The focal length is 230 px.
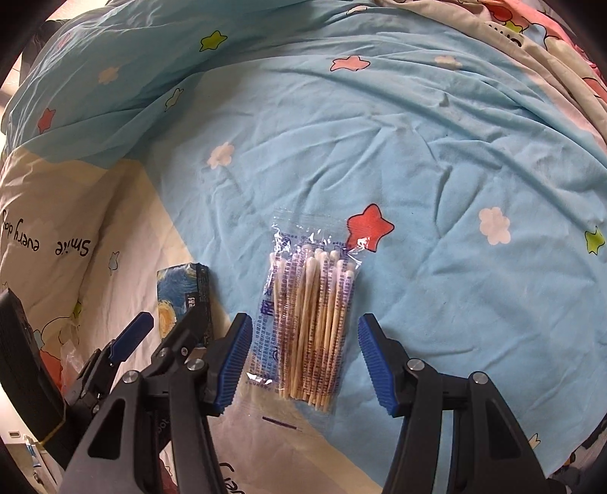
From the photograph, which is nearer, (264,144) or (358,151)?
(358,151)

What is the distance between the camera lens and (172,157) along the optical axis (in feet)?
0.671

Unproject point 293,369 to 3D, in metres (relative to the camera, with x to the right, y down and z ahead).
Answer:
(-0.006, 0.067, 0.132)

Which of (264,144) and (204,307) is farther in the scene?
(264,144)

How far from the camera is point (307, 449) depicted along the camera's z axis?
12.7 cm

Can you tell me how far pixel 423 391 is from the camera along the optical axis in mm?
61

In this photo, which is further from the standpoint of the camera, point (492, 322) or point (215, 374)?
point (492, 322)

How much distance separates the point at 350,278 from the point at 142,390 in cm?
11.4

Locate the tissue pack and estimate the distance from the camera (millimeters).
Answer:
(178,292), 152 millimeters

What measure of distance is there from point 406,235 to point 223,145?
0.555 ft

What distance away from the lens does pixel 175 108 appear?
0.689ft

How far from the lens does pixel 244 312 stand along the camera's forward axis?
0.507ft

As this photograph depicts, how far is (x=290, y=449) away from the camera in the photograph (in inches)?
5.13

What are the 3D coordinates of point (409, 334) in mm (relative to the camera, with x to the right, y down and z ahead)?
(61, 43, 119)

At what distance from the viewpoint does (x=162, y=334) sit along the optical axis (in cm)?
15.0

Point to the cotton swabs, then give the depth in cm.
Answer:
[311,319], 13.3 cm

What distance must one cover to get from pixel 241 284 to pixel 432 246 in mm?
126

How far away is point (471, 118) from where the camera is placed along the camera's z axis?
4.48 inches

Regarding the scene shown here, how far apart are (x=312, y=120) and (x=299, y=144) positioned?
0.080 ft
